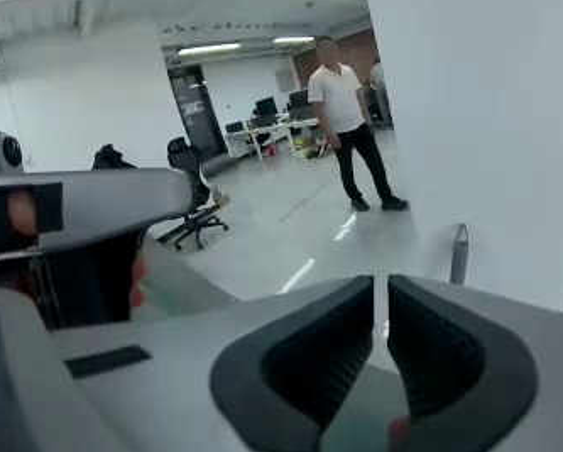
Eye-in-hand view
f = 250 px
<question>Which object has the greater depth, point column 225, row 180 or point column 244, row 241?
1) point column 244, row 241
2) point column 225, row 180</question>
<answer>2</answer>
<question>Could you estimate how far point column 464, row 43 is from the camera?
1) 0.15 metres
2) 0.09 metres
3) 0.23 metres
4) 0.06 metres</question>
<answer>1</answer>
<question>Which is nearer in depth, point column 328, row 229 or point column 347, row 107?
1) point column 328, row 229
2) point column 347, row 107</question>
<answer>2</answer>
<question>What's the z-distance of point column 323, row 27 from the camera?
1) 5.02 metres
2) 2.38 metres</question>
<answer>1</answer>
